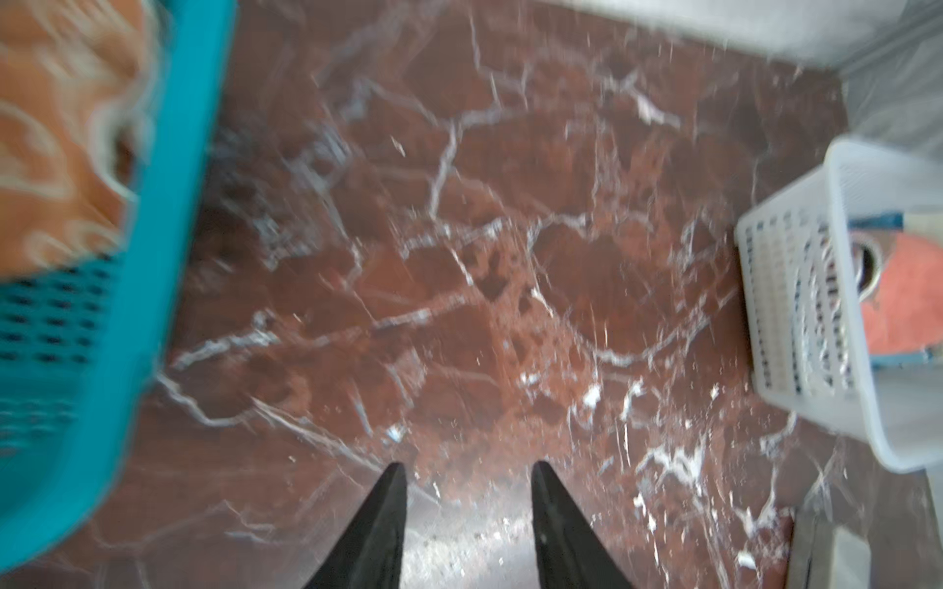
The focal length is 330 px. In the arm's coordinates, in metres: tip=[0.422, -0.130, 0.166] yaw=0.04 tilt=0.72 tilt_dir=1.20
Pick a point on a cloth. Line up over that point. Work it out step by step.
Cloth: pixel (76, 47)
Where the gripper would land: (394, 408)
Offset right in the picture ≈ -0.161 m
Offset up in the picture ≈ 0.169 m
Picture right, in the arm's axes = (cos(yaw), sin(yaw)) = (cos(0.04), sin(0.04)) = (0.999, 0.040)
Picture up, in the arm's axes = (-sin(yaw), cos(yaw)) = (-0.040, 0.999)
Move = offset right * picture right + offset up * picture up = -0.161 * (0.999, 0.040) + 0.169 * (-0.040, 0.999) = (-0.168, 0.162) m
Target = tip + move = (0.422, -0.130) + (-0.168, 0.162) = (0.254, 0.032) m
Distance to move = sqrt((-0.168)^2 + 0.162^2) = 0.233 m
Lined up to begin with (within 0.02 m)? 0.233 >= 0.02, so no
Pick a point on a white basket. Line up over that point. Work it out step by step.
White basket: pixel (813, 375)
Where the gripper would land: (394, 408)
Offset right in the picture ≈ 0.368 m
Offset up in the picture ≈ 0.016 m
Picture right, in the arm's axes = (cos(yaw), sin(yaw)) = (cos(0.04), sin(0.04)) = (0.999, 0.040)
Picture up, in the arm's axes = (-sin(yaw), cos(yaw)) = (-0.040, 0.999)
Move = offset right * picture right + offset up * picture up = 0.368 * (0.999, 0.040) + 0.016 * (-0.040, 0.999) = (0.367, 0.031) m
Target = tip + move = (0.422, -0.130) + (0.367, 0.031) = (0.789, -0.099) m
Distance to move = sqrt(0.367^2 + 0.031^2) = 0.368 m
Lined up to begin with (within 0.02 m)? 0.368 >= 0.02, so no
